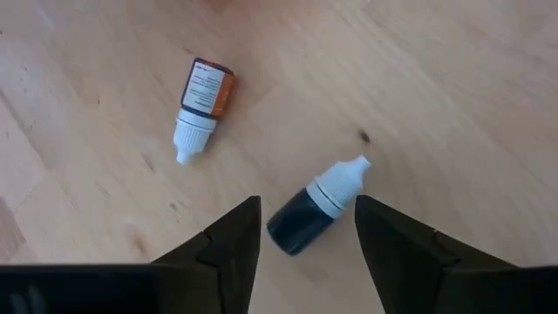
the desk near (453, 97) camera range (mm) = 110
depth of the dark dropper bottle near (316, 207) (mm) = 109
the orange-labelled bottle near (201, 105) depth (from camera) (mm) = 125
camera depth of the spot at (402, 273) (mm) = 73
